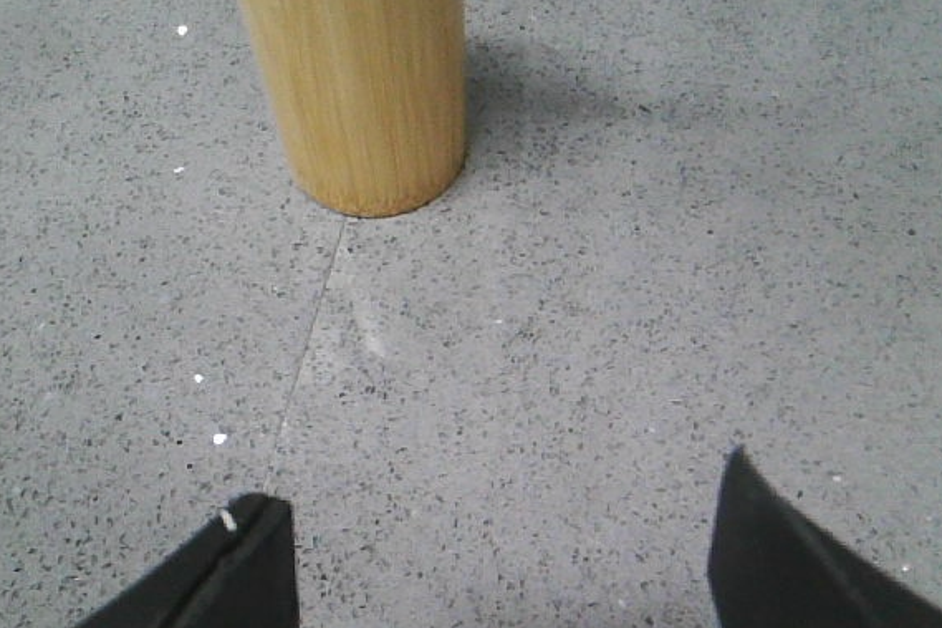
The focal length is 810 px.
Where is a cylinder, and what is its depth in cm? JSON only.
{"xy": [353, 25], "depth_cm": 26.5}
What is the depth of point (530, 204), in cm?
35.4
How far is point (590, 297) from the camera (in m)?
0.329
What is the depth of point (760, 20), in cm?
41.4
